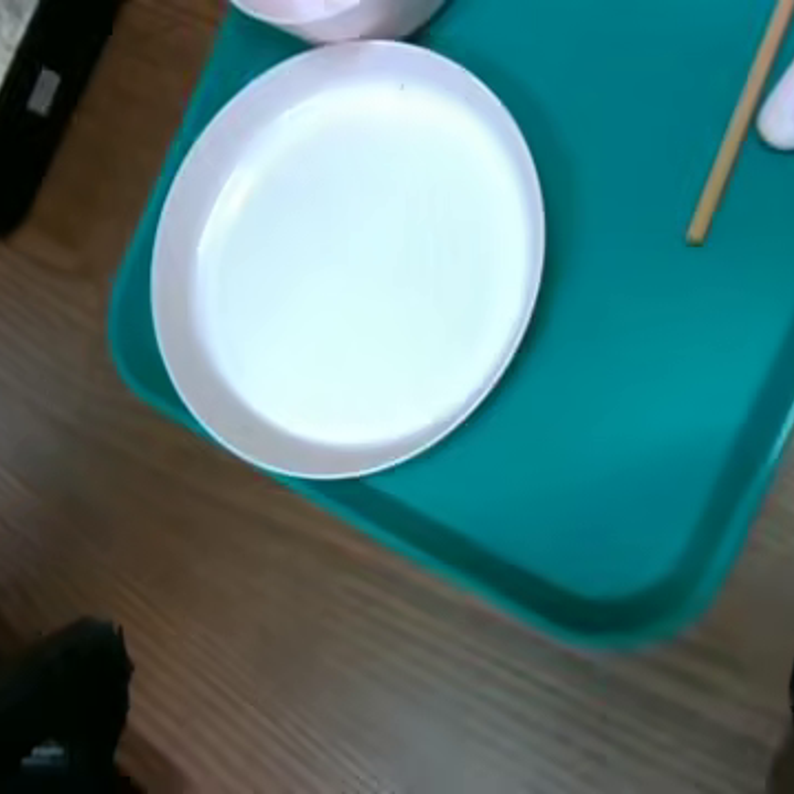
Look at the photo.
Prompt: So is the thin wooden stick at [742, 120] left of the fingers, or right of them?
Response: Right.

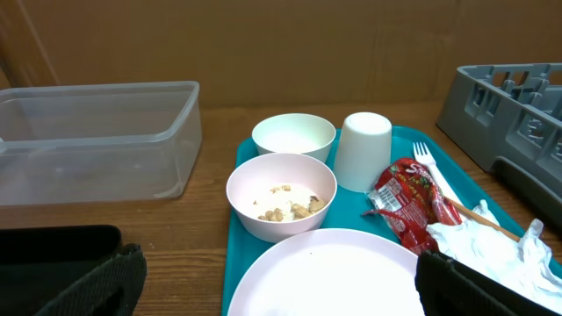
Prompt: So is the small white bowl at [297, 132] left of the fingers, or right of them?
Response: Right.

